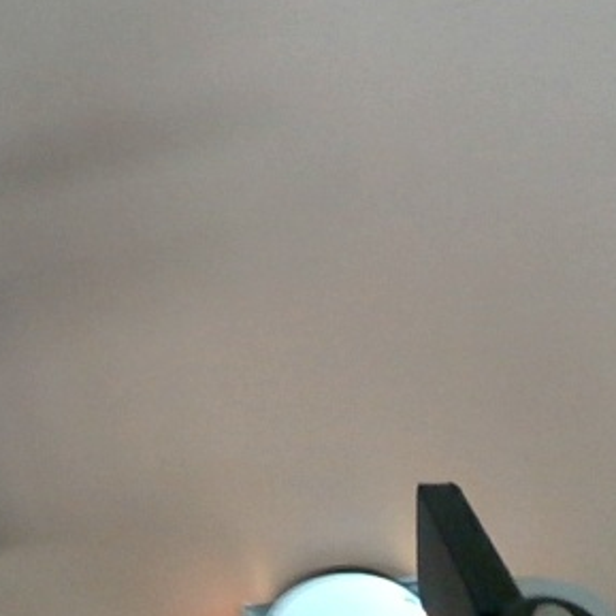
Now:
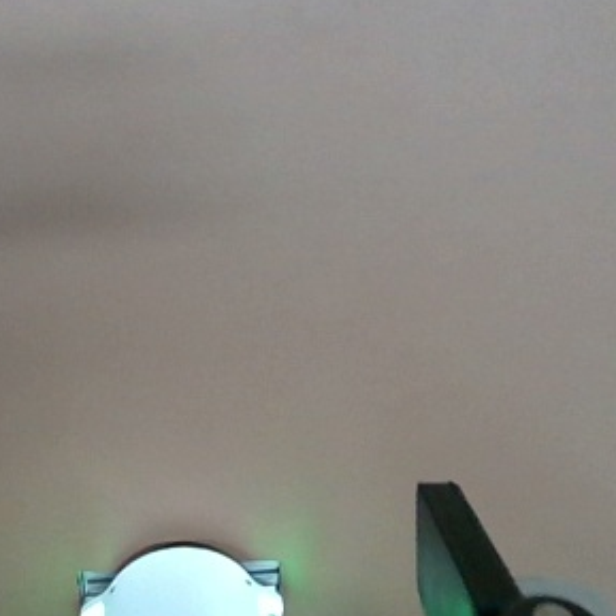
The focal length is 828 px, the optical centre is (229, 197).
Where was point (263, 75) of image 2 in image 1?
[367, 113]
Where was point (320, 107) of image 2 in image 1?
[433, 137]
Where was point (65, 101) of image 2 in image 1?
[161, 170]
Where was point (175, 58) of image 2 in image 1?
[271, 110]
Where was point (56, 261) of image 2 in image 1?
[175, 326]
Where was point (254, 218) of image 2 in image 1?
[375, 258]
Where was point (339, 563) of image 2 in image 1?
hidden
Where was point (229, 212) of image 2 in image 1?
[347, 255]
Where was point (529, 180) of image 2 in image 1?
out of view
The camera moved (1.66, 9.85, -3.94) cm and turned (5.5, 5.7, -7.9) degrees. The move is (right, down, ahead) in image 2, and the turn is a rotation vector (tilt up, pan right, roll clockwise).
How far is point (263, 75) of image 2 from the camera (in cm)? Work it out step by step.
Match in image 1: (367, 113)
Lens distortion: small
With the camera's turn undone = (367, 113) rotated by (-5.5, -5.7, 7.9) degrees = (288, 207)
Shift in y = 207 - 75 = 132 px
Pixels from centre = 207 - 197 = 10 px
Depth = (focal length × move down - pixels from centre × move ahead) / shift = (828 × 9.85 - 10 × (-3.94)) / 132 = (8155.8 - (-39.4)) / 132 = 8195.2 / 132 = 62.1 cm
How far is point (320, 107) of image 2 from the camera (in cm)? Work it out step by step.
Match in image 1: (433, 137)
Lens distortion: small
With the camera's turn undone = (433, 137) rotated by (-5.5, -5.7, 7.9) degrees = (348, 239)
Shift in y = 239 - 107 = 132 px
Pixels from centre = 239 - 197 = 42 px
Depth = (focal length × move down - pixels from centre × move ahead) / shift = (828 × 9.85 - 42 × (-3.94)) / 132 = (8155.8 - (-165.48)) / 132 = 8321.28 / 132 = 63.0 cm
